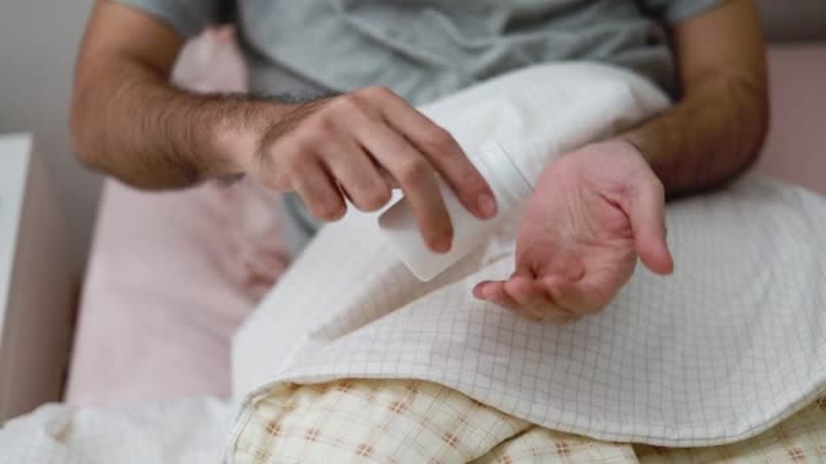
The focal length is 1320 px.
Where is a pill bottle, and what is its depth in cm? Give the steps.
Location: (458, 215)
Edges: (400, 258), (519, 171)
Apparent span = √((519 - 400)² + (258 - 171)²) = 147 px
Physical span ≈ 9.5 cm
Depth = focal length × physical span / apparent span = 1320 × 9.5 / 147 = 85.3 cm
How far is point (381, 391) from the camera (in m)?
0.882
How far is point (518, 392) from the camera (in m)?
0.881
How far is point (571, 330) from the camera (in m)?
0.936
